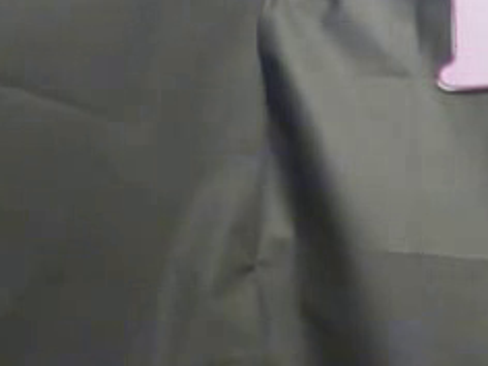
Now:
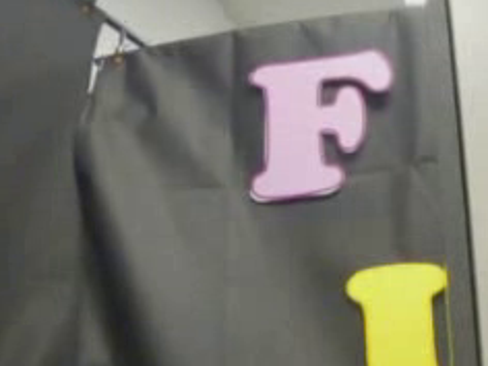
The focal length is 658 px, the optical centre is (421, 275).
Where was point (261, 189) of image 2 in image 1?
[449, 79]
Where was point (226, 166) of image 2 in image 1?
[413, 56]
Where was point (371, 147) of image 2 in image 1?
out of view
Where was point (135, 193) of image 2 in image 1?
[324, 78]
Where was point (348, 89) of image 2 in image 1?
out of view
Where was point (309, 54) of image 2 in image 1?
out of view
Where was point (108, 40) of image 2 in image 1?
out of view
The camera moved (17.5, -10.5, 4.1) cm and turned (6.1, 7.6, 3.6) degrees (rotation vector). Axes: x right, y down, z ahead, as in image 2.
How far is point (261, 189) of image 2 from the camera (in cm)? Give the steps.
Match in image 1: (449, 79)
Lens distortion: too large to triangulate
Depth by eye: about 122.3 cm
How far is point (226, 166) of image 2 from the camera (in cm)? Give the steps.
Match in image 1: (413, 56)
Lens distortion: too large to triangulate
Depth by eye: about 121.2 cm
